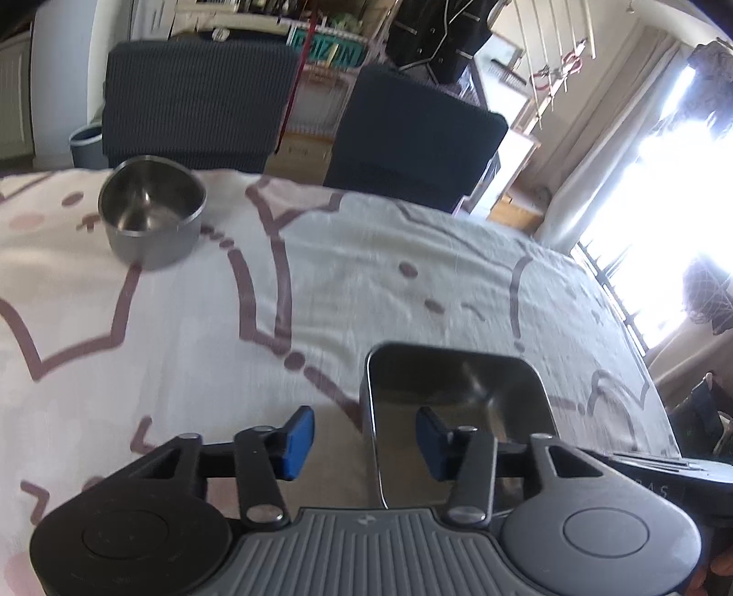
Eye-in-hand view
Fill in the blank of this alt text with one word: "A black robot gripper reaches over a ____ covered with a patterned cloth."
table
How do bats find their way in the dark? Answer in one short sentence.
Many bats make high-pitched sounds and listen for the echoes.
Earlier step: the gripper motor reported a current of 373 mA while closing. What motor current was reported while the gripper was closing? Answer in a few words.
373 mA
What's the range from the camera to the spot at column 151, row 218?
9.5 in
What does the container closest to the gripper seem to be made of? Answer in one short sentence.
It seems to be made of metal.
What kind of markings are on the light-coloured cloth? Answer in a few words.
brownish angular lines and spots
